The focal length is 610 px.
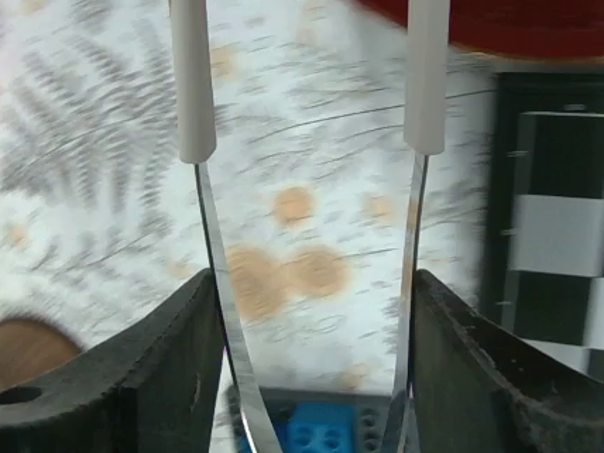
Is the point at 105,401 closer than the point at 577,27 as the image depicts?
Yes

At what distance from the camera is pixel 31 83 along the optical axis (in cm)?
33.7

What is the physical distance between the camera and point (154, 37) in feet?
1.00

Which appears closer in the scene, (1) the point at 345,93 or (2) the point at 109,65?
(1) the point at 345,93

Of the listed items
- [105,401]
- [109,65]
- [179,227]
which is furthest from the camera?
[179,227]

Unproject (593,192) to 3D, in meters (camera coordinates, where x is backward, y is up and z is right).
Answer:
(-0.252, 0.014, 0.122)

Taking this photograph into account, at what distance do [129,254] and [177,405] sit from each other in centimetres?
27.5

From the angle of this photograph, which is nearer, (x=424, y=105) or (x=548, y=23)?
(x=424, y=105)

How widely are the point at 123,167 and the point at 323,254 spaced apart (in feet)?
0.40

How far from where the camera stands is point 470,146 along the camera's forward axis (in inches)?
11.03

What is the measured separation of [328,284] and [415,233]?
5.6 centimetres

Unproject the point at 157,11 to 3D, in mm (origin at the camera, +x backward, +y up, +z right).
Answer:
(-301, 107, -72)

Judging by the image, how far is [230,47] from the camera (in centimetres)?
29.6

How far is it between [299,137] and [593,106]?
0.439ft

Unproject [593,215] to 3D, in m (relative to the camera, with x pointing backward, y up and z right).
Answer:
(-0.255, 0.005, 0.124)

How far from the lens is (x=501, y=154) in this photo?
25.9 cm

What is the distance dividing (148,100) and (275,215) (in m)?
0.09

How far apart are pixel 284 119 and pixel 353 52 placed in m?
0.05

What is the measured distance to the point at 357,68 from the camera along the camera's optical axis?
0.926 feet

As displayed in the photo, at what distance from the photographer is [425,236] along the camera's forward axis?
30.2cm

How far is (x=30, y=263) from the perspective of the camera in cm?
38.4

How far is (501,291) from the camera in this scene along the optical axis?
0.28m

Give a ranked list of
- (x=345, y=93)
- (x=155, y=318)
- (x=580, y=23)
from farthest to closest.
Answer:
(x=345, y=93)
(x=580, y=23)
(x=155, y=318)
